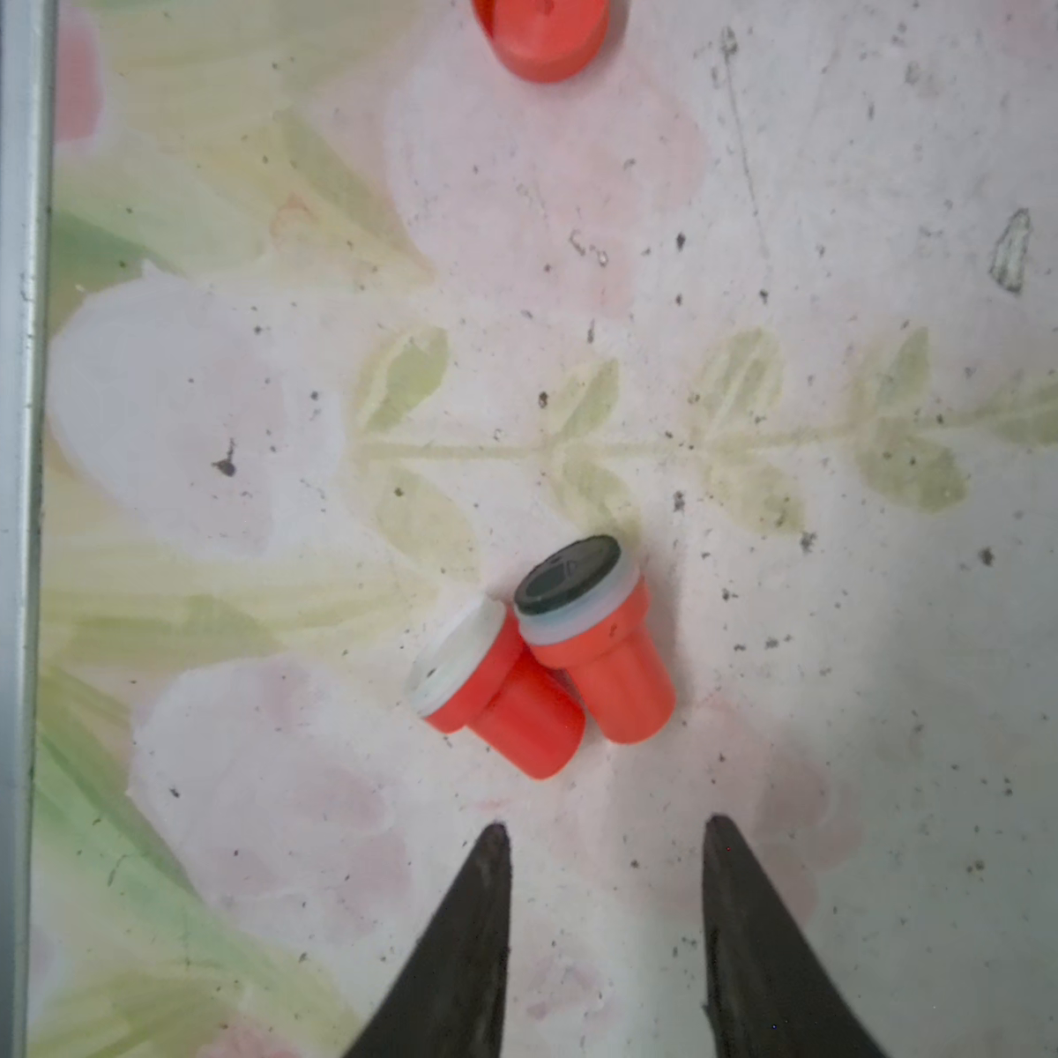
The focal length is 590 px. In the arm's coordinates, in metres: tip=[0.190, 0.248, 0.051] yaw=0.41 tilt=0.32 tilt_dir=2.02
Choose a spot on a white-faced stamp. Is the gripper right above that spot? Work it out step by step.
White-faced stamp: pixel (495, 698)
Going straight down, the gripper lands at: (605, 725)
Gap right in the image ≈ -0.021 m
Gap up in the image ≈ 0.015 m
Image right, in the arm's axes = (cos(yaw), sin(yaw)) = (cos(0.41), sin(0.41)) = (0.917, 0.399)
Image up, in the arm's axes = (-sin(yaw), cos(yaw)) = (-0.399, 0.917)
Move = gap right × image right + gap up × image up = -0.021 × (0.917, 0.399) + 0.015 × (-0.399, 0.917) = (-0.025, 0.005) m
Goal = tip + move = (0.190, 0.248) + (-0.025, 0.005) = (0.165, 0.253) m
Distance to move = √((-0.025)² + 0.005²) = 0.025 m
Lined up (within 0.02 m)? 0.025 ≥ 0.02, so no
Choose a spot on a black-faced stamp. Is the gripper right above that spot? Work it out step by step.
Black-faced stamp: pixel (605, 667)
Going straight down, the gripper lands at: (605, 725)
Gap right in the image ≈ 0.001 m
Gap up in the image ≈ 0.022 m
Image right, in the arm's axes = (cos(yaw), sin(yaw)) = (cos(0.41), sin(0.41)) = (0.917, 0.399)
Image up, in the arm's axes = (-sin(yaw), cos(yaw)) = (-0.399, 0.917)
Move = gap right × image right + gap up × image up = 0.001 × (0.917, 0.399) + 0.022 × (-0.399, 0.917) = (-0.008, 0.021) m
Goal = tip + move = (0.190, 0.248) + (-0.008, 0.021) = (0.182, 0.269) m
Distance to move = √((-0.008)² + 0.021²) = 0.022 m
Lined up (within 0.02 m)? 0.022 ≥ 0.02, so no
